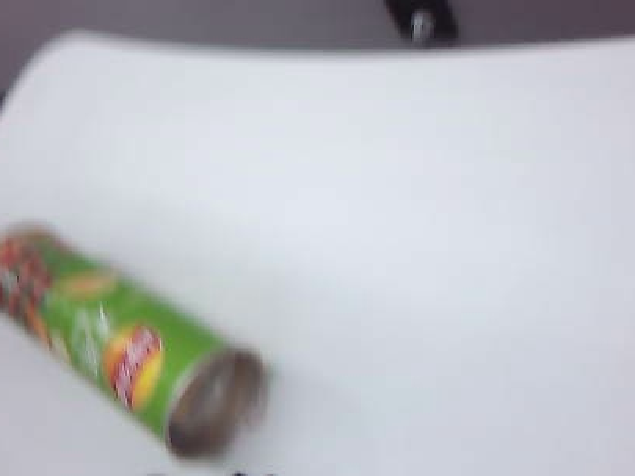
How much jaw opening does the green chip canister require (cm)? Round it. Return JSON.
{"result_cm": 6}
